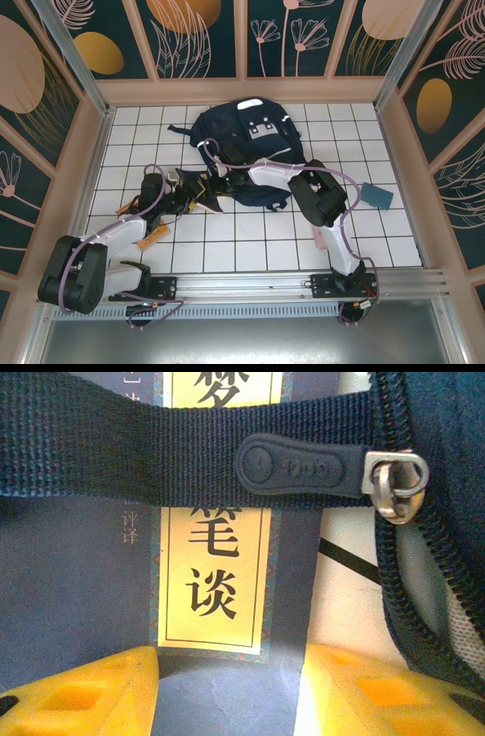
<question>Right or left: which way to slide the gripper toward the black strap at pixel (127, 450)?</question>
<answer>left</answer>
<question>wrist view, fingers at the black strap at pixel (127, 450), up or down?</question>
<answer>up</answer>
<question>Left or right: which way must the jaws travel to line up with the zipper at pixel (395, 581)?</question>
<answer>right</answer>
